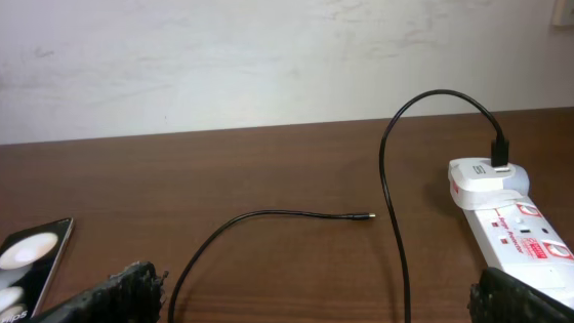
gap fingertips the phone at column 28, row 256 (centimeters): 43.2
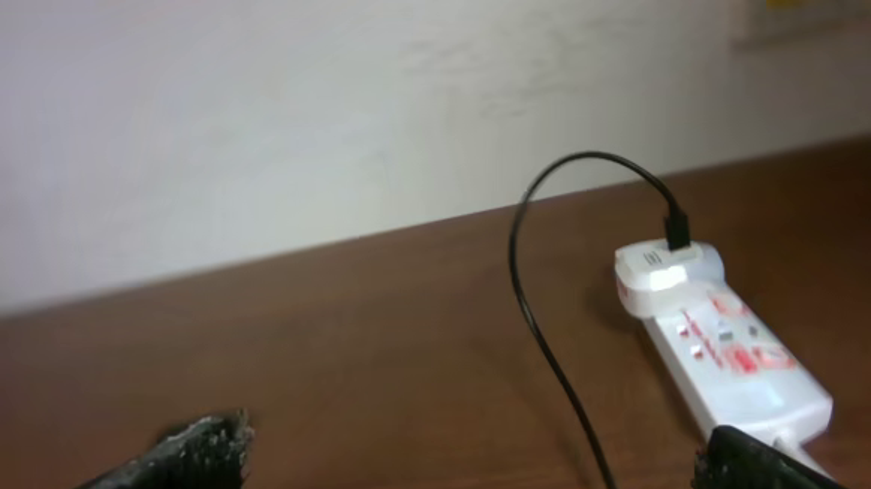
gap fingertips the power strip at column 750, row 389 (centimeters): 23.6
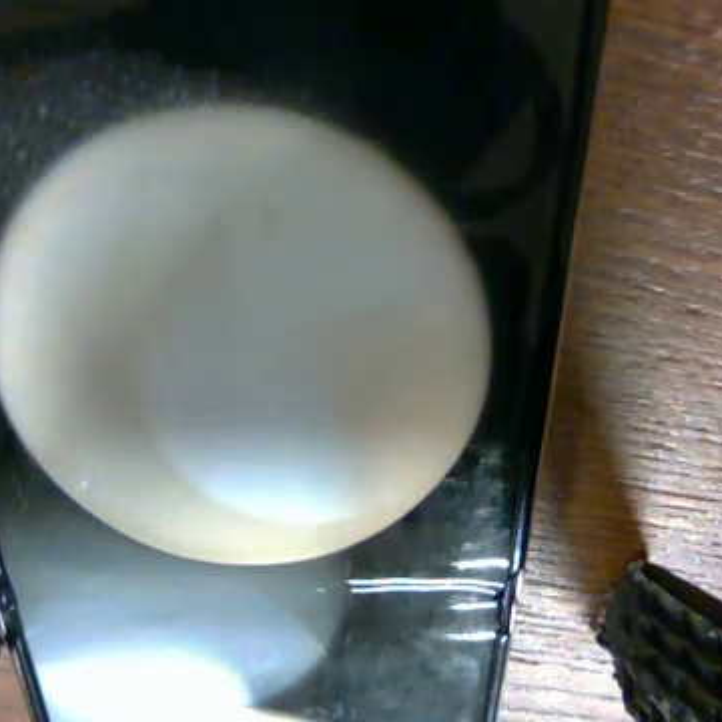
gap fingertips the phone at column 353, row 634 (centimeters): 0.9
